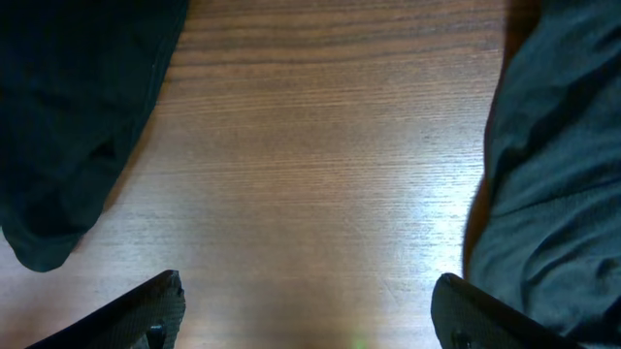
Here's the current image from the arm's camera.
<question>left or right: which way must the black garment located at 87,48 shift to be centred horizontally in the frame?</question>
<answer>right</answer>
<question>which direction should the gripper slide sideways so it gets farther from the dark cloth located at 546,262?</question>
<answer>left</answer>
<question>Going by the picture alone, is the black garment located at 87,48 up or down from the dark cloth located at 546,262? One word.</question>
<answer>up</answer>
